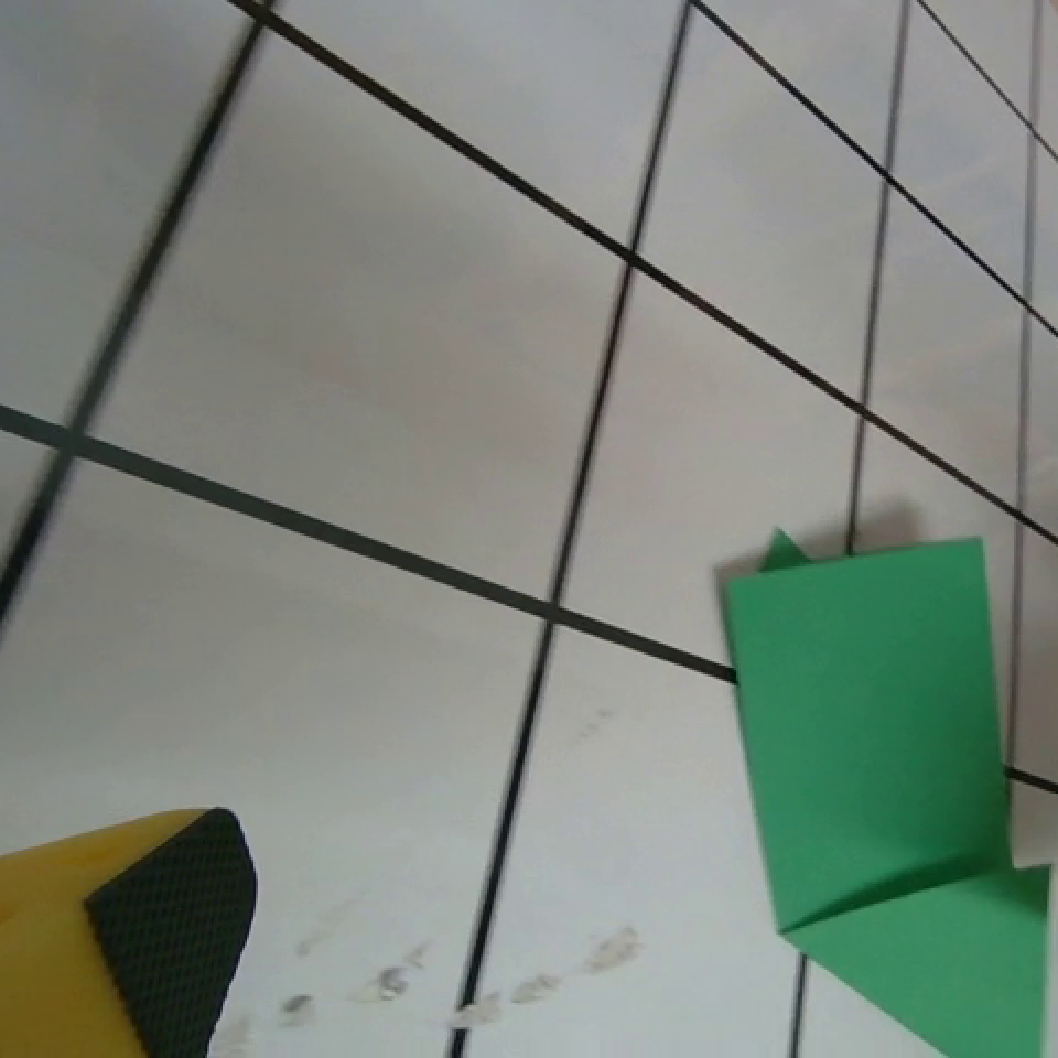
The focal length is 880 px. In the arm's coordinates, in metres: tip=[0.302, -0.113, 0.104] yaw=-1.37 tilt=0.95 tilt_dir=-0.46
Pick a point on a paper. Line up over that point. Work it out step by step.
Paper: at (869, 748)
Going straight down, the gripper lands at: (338, 804)
Gap right in the picture ≈ 0.156 m
Gap up in the picture ≈ 0.010 m
Picture right, in the arm's axes = (cos(yaw), sin(yaw)) = (cos(-1.37), sin(-1.37)) = (0.199, -0.980)
Picture up, in the arm's axes = (-sin(yaw), cos(yaw)) = (0.980, 0.199)
Move = gap right × picture right + gap up × picture up = 0.156 × (0.199, -0.980) + 0.010 × (0.980, 0.199) = (0.041, -0.151) m
Goal = tip + move = (0.302, -0.113) + (0.041, -0.151) = (0.343, -0.264) m
Length of the move = √(0.041² + (-0.151)²) = 0.156 m
Lined up already (within 0.02 m)? 0.156 ≥ 0.02, so no
